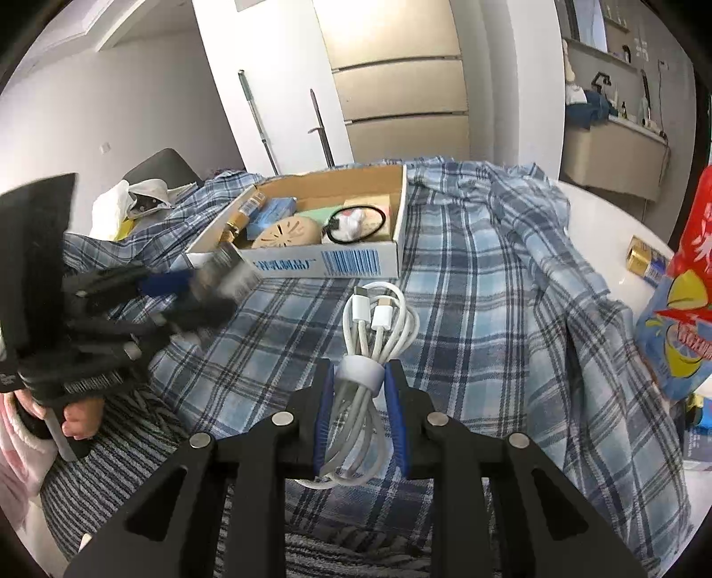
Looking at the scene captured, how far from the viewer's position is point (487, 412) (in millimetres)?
141

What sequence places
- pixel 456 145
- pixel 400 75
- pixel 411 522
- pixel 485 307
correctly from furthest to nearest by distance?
pixel 456 145, pixel 400 75, pixel 485 307, pixel 411 522

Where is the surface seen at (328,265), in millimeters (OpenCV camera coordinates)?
(-24, -28, 241)

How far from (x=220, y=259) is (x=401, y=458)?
0.145 meters

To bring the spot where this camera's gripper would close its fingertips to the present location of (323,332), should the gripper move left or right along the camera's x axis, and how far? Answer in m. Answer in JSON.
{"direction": "left", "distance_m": 0.026}

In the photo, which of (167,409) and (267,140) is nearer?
(167,409)

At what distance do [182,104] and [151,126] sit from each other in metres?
0.544

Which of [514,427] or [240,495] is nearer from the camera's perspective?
[240,495]

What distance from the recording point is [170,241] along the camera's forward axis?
37.8cm

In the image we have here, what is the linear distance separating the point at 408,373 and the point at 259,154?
192.6cm

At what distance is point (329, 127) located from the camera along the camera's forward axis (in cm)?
144.5

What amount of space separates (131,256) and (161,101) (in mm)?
3036

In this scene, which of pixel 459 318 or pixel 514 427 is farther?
pixel 459 318

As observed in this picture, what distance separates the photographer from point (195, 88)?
2.146 metres

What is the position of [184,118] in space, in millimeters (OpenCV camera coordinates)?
(-1953, -2050, 2180)

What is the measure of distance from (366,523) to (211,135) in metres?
3.752

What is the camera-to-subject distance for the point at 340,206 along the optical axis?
1.064 ft

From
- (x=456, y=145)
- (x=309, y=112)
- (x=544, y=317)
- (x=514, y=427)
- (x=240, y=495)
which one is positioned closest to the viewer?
(x=240, y=495)

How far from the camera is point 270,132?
1513 millimetres

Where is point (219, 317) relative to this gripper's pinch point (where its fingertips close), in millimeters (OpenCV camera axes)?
(-85, -24, 25)

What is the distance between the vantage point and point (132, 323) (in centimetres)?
10.2

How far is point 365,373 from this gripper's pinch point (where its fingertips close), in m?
0.018

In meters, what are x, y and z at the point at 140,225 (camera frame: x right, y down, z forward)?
(-0.451, -0.150, 0.430)

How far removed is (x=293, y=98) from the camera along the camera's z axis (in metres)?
1.320

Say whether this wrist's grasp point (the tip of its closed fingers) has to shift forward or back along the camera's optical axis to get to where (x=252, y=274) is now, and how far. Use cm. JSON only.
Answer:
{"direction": "forward", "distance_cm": 2.8}

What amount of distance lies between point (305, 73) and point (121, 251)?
1501 mm

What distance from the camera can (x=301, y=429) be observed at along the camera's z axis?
2.97 inches
